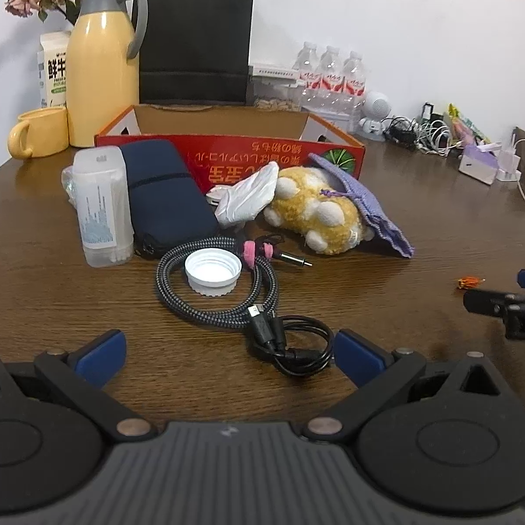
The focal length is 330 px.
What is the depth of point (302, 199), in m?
0.283
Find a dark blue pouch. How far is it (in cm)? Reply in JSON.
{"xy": [170, 213], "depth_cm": 27.3}
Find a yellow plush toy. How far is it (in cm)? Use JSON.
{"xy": [330, 225], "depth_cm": 26.3}
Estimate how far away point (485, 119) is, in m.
0.823
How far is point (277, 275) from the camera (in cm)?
26.2
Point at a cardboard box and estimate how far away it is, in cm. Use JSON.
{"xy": [223, 144], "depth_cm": 35.4}
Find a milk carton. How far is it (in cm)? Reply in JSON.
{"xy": [53, 43], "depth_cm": 48.4}
